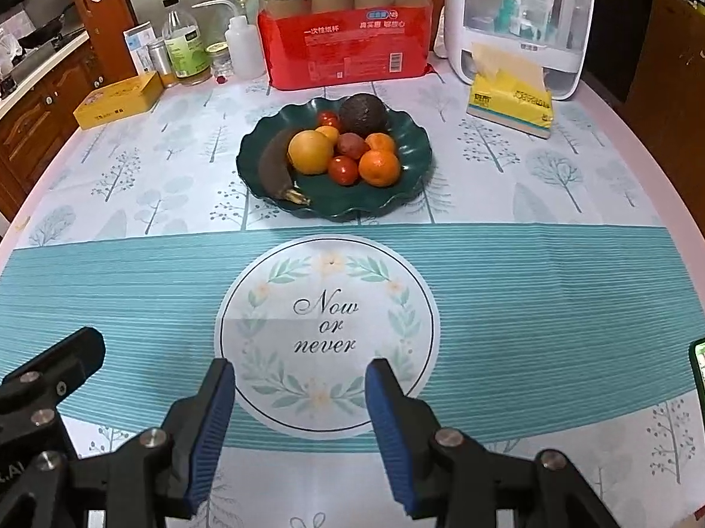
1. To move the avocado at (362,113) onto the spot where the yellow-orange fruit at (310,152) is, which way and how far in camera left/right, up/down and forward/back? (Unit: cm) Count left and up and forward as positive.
[6.6, -6.2, -2.1]
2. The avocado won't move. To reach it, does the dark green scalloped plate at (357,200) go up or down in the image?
up
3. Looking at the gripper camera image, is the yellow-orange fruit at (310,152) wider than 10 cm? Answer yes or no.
No.
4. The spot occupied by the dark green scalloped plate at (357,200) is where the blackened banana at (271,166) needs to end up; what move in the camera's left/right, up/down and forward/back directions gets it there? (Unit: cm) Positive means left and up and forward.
[-9.6, -4.0, -0.6]
